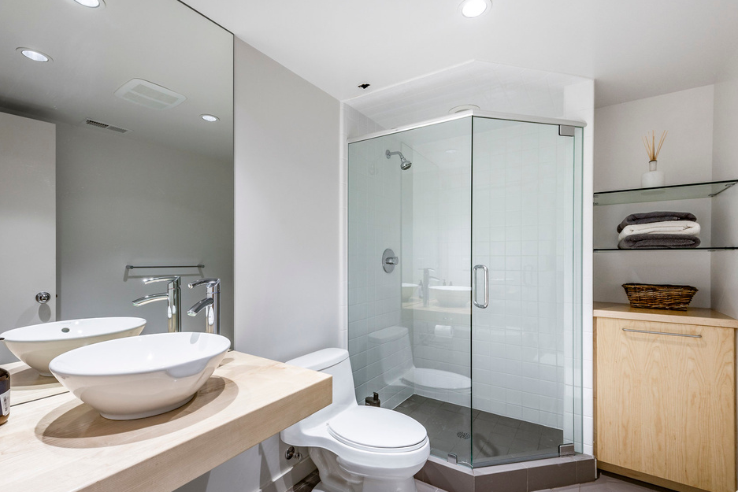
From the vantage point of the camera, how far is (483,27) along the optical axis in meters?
1.64

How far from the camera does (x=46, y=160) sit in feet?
3.81

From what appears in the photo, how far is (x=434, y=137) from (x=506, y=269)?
87 centimetres

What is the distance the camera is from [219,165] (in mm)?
1647

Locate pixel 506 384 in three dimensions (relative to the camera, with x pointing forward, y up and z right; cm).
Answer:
(228, -86, 85)

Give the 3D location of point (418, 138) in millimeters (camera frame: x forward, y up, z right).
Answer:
(2196, 644, 296)

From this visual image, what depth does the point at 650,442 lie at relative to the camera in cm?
189

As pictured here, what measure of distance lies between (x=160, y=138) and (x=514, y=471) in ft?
7.50

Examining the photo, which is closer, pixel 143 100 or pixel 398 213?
pixel 143 100

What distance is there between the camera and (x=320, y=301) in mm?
2208

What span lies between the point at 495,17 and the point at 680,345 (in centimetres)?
181

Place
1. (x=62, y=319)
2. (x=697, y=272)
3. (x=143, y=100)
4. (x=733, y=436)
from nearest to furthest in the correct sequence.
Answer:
(x=62, y=319) < (x=143, y=100) < (x=733, y=436) < (x=697, y=272)

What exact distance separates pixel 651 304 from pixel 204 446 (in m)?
2.31

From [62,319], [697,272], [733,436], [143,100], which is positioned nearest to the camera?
[62,319]

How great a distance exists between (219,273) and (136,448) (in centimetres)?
93

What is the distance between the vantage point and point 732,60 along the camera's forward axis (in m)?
1.87

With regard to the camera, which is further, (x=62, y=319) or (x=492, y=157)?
(x=492, y=157)

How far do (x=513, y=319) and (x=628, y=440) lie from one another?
2.71ft

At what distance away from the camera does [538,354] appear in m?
2.17

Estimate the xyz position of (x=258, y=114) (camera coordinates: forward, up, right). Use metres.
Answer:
(1.81, 0.65, -0.54)

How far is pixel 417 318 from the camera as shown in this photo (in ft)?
7.36

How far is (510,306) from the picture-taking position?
211 cm
